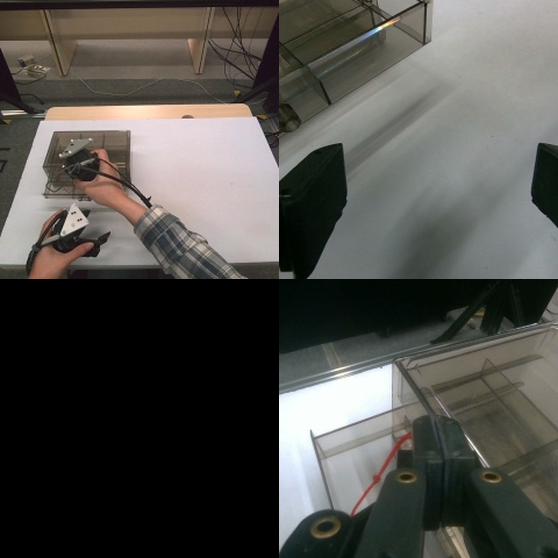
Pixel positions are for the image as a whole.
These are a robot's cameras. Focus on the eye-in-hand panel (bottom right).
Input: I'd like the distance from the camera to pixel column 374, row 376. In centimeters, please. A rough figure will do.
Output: 29 centimeters
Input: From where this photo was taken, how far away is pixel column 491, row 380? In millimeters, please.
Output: 206 millimeters
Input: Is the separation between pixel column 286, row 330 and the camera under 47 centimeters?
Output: no
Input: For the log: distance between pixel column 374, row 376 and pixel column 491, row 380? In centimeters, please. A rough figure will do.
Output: 14 centimeters
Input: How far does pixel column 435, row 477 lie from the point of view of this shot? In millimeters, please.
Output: 79 millimeters
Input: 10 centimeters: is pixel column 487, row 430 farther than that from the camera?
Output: yes
